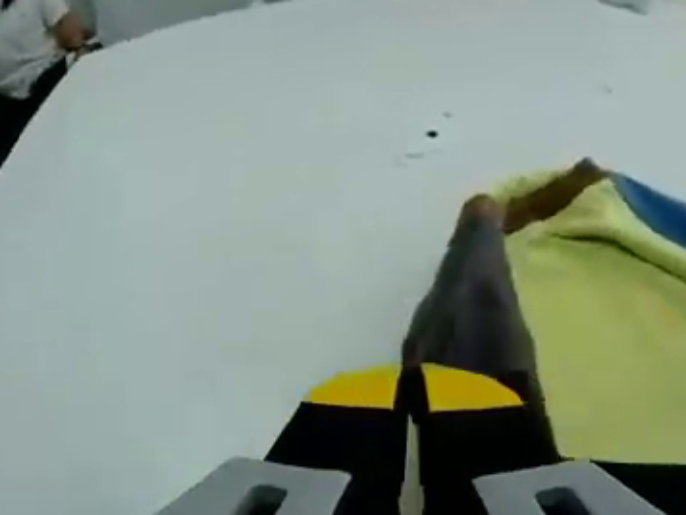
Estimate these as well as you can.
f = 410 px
The picture puts the garment at (665, 359) at a depth of 14.8 centimetres.
Of the pair the white desk at (212, 186) and the spot at (482, 103), the one farther out is the spot at (482, 103).
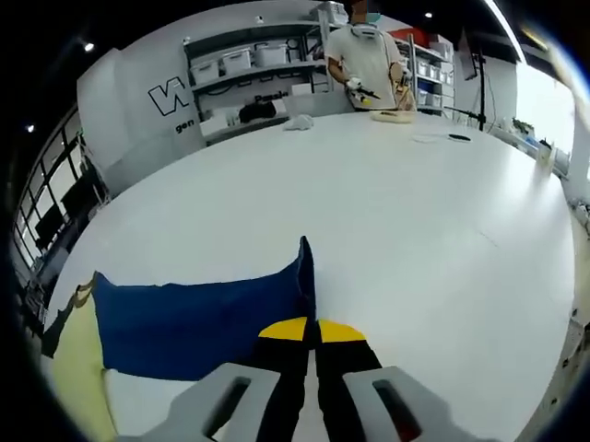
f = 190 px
The picture puts the blue sleeve at (198, 323) at a depth of 14.9 centimetres.
Of the pair the spot at (460, 220) and the spot at (162, 309), the one farther out is the spot at (460, 220).
